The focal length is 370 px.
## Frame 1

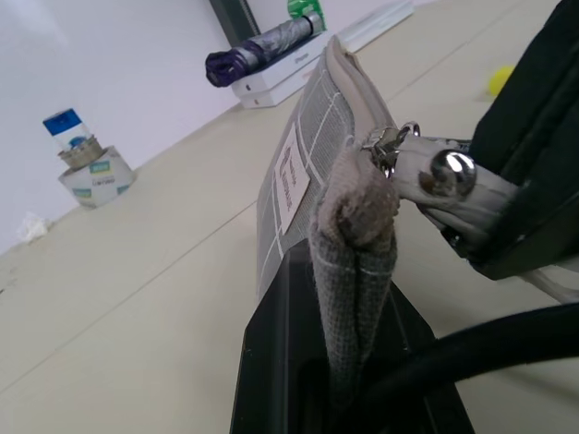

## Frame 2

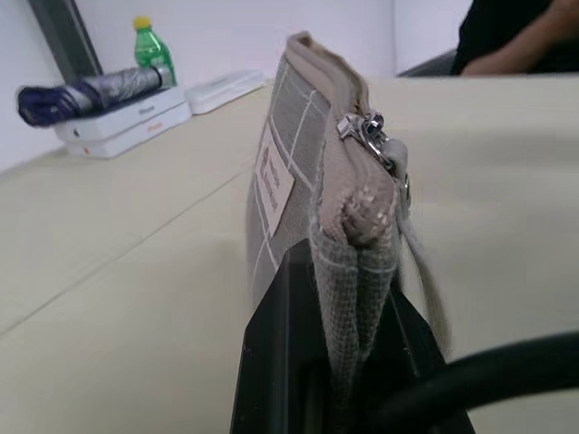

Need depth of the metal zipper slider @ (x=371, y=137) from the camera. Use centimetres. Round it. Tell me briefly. About 8 cm from the camera.
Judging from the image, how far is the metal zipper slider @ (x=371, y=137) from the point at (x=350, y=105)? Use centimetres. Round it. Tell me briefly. Looks like 2 cm.
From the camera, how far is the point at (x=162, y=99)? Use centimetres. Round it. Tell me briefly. I'd estimate 55 cm.
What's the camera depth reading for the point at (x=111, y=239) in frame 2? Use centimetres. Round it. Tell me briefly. 31 cm.
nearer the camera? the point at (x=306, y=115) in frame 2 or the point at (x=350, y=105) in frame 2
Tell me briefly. Should be the point at (x=350, y=105) in frame 2.
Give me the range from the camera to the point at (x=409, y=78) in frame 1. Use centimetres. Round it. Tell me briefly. The depth is 42 cm.
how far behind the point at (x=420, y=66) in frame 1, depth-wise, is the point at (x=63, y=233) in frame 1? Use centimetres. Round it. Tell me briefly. The gap is 8 cm.
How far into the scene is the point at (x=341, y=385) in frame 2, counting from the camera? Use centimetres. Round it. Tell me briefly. Roughly 6 cm from the viewpoint.
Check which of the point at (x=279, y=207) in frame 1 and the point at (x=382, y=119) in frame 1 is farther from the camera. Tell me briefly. The farther one is the point at (x=279, y=207) in frame 1.
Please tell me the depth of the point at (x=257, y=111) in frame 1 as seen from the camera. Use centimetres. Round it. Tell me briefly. Looks like 59 cm.
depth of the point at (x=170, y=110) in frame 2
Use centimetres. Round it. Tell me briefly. It's roughly 57 cm from the lens.
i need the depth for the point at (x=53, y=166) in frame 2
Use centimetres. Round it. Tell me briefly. 50 cm from the camera.
